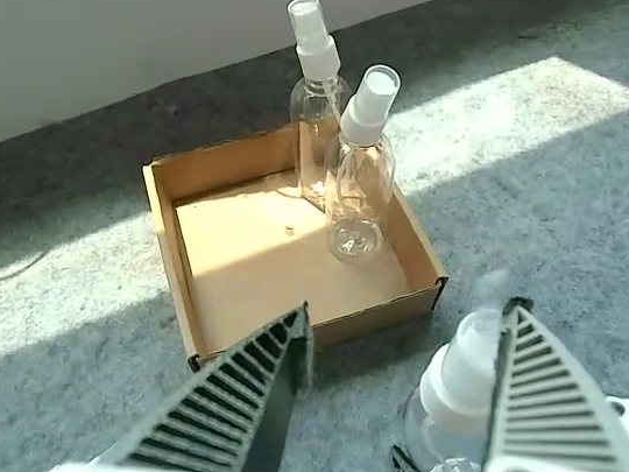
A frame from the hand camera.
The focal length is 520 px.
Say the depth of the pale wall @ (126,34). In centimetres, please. About 42.0 cm.
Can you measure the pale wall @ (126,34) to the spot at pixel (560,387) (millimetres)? About 423 mm.
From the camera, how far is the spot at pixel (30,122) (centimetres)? About 43.4 cm.
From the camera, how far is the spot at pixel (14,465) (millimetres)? About 286 mm.
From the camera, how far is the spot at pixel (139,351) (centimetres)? About 32.3 cm.
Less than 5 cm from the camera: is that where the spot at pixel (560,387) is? No.
